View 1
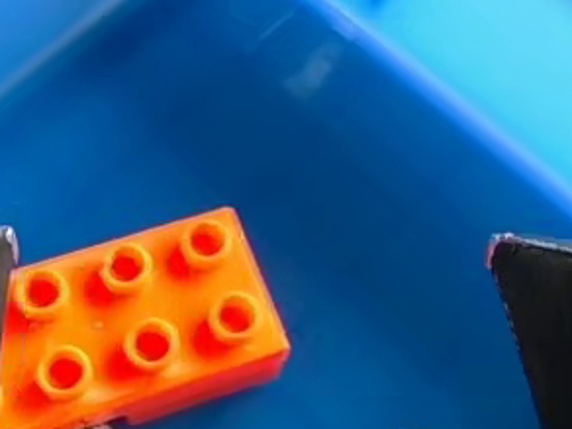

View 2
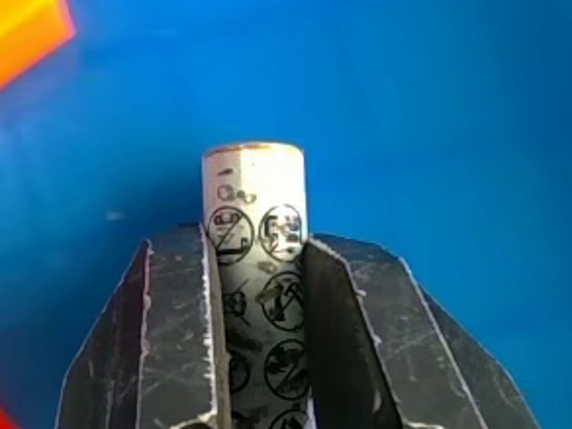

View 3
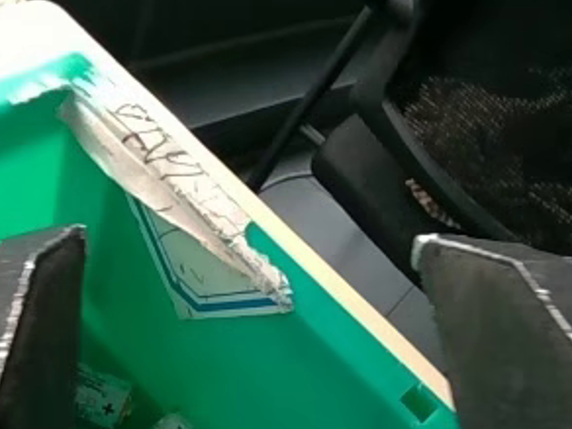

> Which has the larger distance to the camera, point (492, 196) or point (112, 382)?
It's point (492, 196).
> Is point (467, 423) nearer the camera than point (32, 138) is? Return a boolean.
true
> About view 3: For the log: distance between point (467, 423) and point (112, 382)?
Roughly 18 cm.
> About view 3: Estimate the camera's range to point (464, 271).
I'd say 9 cm.
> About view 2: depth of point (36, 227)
Around 12 cm.
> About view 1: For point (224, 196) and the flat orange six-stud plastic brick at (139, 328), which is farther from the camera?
The more distant is point (224, 196).
